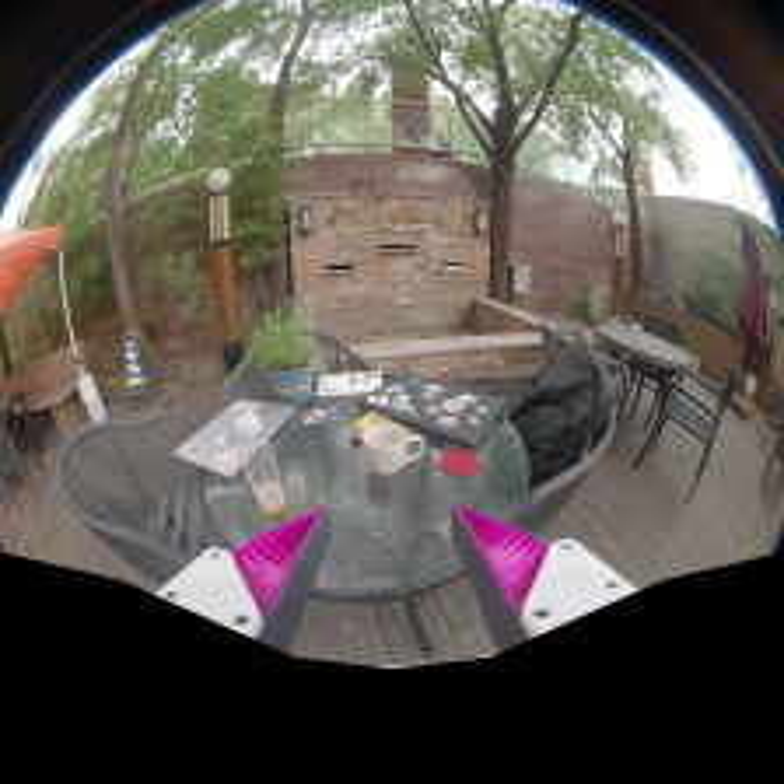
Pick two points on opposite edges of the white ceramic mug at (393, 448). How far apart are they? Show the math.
Actual size ≈ 10.6 cm
Opposite edges: (393, 425), (393, 474)
Apparent size = 474 - 425 = 49 px
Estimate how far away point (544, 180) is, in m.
3.15
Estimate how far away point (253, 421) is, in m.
0.48
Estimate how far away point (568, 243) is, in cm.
365.8
